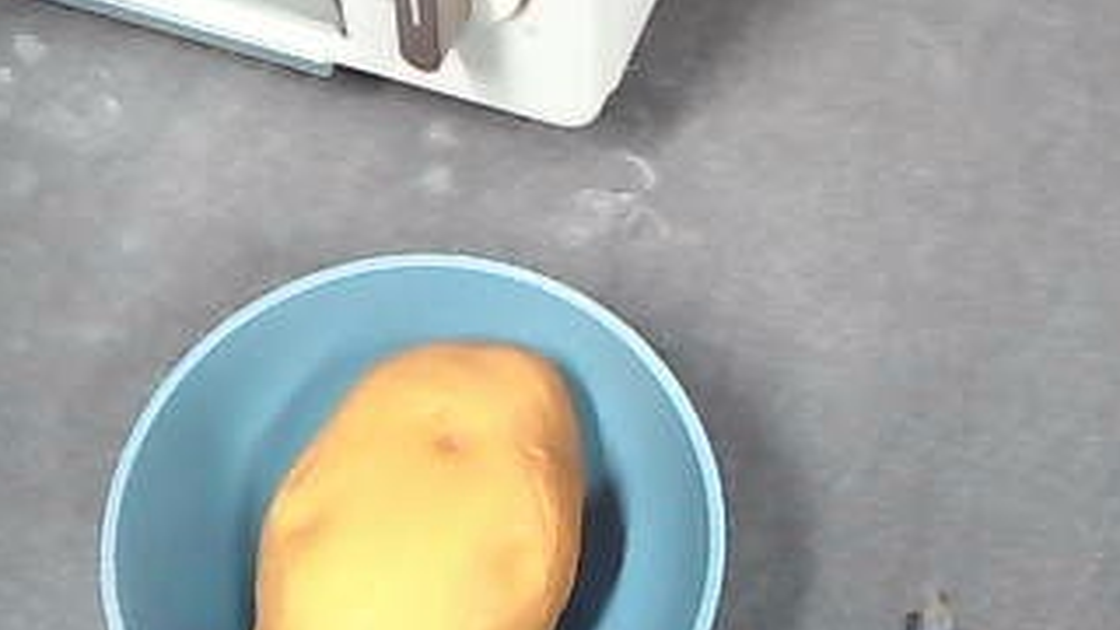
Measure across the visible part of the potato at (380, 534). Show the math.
True span ≈ 6.2 cm
Opposite edges: (280, 484), (555, 622)
Span in the image = √((555 - 280)² + (622 - 484)²) = 308 px
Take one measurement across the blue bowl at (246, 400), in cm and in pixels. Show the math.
True span ≈ 12.0 cm
Opposite edges: (103, 551), (722, 551)
Span in the image = 722 - 103 = 619 px
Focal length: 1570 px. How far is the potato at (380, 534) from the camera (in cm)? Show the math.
Distance from the camera = focal length · true span / span in the image = 1570 · 6.2 / 308 = 31.6 cm
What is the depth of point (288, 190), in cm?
41.1
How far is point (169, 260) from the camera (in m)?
0.405
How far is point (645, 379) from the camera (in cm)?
31.9
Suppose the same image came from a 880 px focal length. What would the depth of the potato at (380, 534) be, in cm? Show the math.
Distance from the camera = focal length · true span / span in the image = 880 · 6.2 / 308 = 17.7 cm
